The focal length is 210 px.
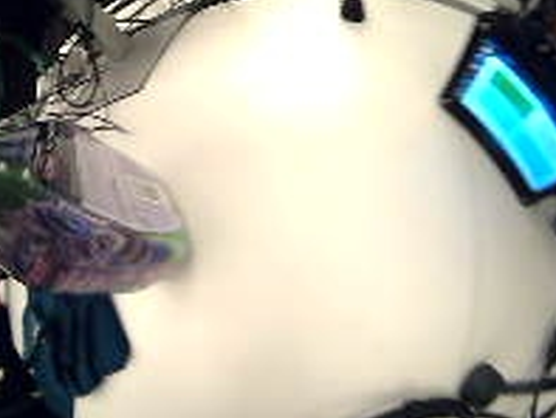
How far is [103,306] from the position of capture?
0.514ft

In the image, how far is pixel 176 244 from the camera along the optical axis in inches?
5.18

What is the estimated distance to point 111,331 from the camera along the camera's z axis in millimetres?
151

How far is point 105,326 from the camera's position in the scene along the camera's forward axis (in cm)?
15.1

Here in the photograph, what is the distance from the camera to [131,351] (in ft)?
0.51

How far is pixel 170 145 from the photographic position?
195mm
